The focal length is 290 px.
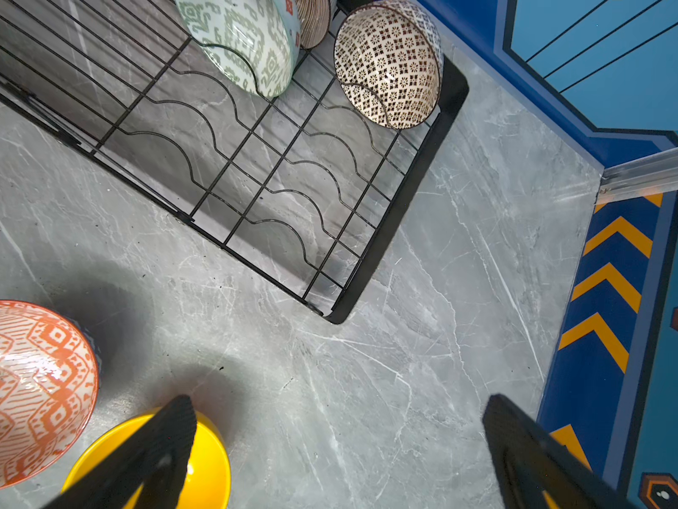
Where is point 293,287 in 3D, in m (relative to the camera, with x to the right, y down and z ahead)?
(-0.049, 0.032, 0.308)

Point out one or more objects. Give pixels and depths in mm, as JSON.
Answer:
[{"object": "green-white bowl", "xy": [242, 45], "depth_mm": 285}, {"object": "brown striped bowl", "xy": [312, 17], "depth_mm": 251}, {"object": "dotted bowl", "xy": [388, 67], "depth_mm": 318}]

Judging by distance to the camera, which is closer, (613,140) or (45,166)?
(45,166)

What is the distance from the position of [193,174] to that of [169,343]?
15.3 centimetres

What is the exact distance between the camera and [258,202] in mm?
300

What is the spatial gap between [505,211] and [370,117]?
229mm

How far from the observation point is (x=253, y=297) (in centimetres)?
29.8

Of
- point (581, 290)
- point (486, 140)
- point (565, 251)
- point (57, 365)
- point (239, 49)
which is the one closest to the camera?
point (57, 365)

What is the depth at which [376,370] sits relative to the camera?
33.3cm

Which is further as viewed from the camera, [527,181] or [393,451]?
[527,181]

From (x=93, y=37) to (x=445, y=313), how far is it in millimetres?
458

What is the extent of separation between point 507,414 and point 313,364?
0.248 metres

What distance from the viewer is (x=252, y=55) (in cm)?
28.8

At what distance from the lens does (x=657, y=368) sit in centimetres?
36.0

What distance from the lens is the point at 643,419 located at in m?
0.352

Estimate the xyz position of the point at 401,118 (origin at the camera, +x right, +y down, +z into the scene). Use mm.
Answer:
(71, -145, 319)

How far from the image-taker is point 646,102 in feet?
1.244

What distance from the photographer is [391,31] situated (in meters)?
0.289
